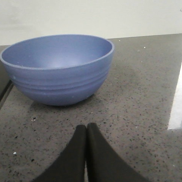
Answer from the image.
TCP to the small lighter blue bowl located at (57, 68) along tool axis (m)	0.088
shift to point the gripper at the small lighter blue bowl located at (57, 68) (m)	left 0.031, up 0.022
